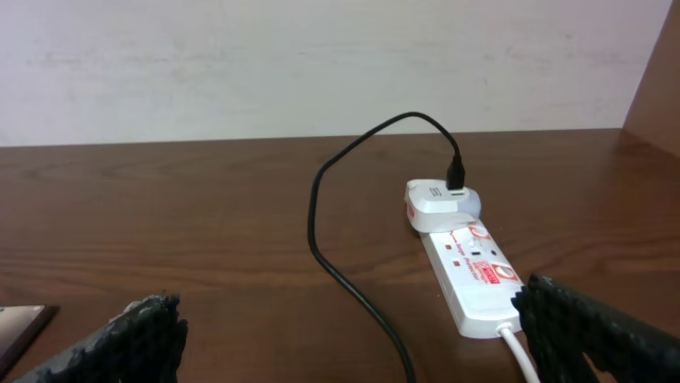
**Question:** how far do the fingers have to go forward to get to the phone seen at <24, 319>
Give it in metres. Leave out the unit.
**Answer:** 0.134

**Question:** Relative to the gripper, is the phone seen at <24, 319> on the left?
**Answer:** Yes.

